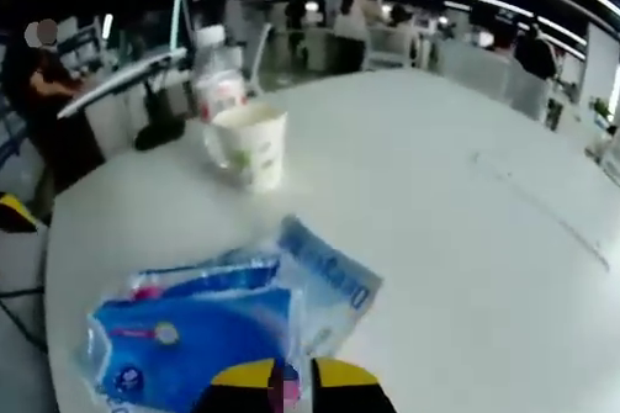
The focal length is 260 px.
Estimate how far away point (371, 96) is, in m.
0.479
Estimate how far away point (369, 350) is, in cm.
15.5
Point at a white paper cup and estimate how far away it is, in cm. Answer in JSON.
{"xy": [250, 131], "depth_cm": 21.7}
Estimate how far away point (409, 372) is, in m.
0.141
